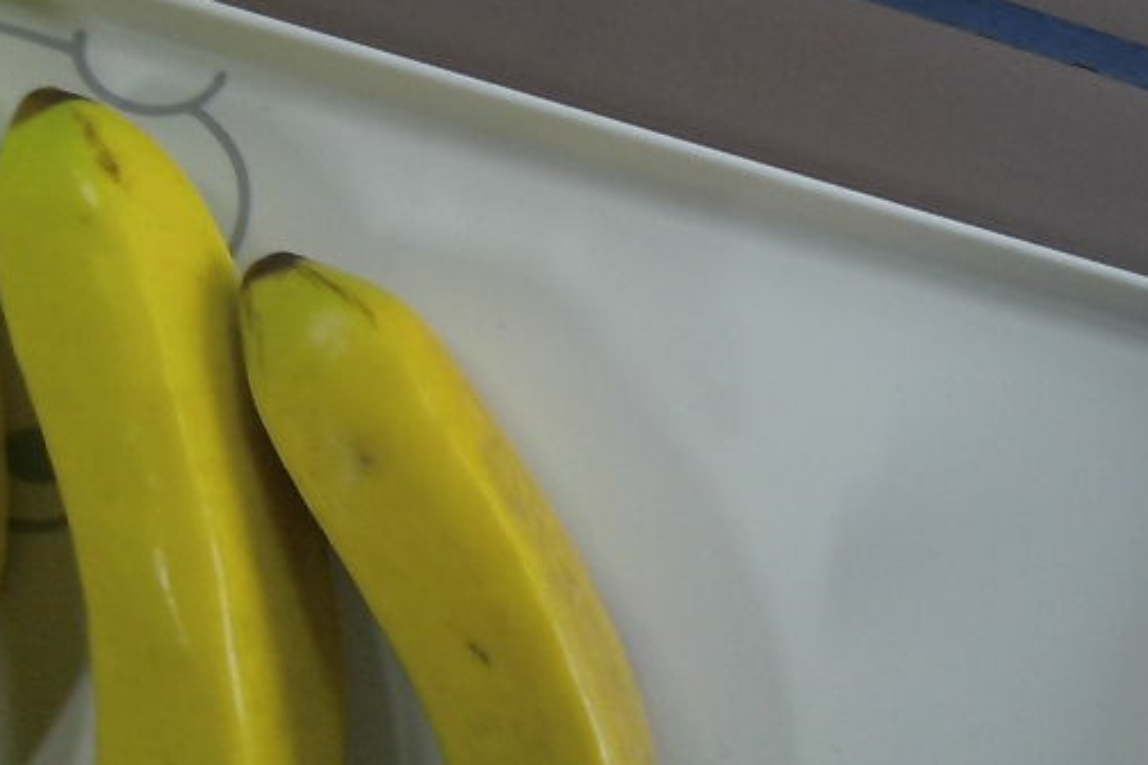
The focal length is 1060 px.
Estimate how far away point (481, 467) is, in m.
0.184
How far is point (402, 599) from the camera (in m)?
0.179
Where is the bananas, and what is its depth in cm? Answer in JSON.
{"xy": [427, 531], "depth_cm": 17.9}
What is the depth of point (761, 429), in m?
0.227
